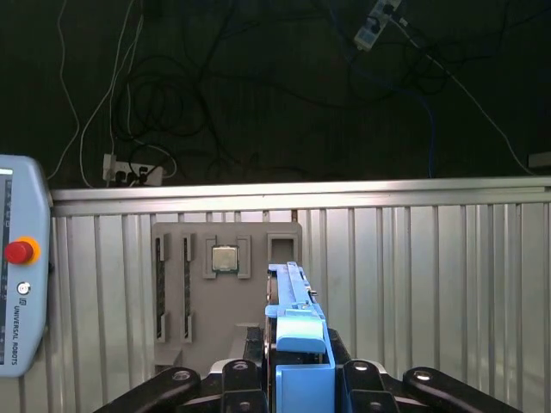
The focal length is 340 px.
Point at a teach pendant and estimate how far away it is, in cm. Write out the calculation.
Location: (17, 267)
Opposite edges: (25, 157), (25, 372)
Apparent size = 372 - 157 = 215 px
True size ~ 28.8 cm
Depth = focal length * true size / apparent size = 340 * 28.8 / 215 = 45.5 cm
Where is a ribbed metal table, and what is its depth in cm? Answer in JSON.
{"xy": [430, 276], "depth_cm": 48.4}
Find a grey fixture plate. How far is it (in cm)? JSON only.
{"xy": [225, 292], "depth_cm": 47.2}
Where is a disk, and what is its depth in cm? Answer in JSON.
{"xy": [293, 314], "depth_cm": 13.4}
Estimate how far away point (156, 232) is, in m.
0.46
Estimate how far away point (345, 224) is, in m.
0.48
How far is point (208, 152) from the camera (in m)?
1.31
